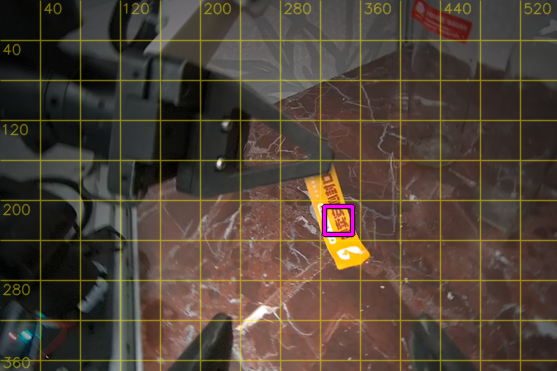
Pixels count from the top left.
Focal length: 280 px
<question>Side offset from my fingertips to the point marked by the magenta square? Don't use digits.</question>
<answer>Right: one centimetre</answer>
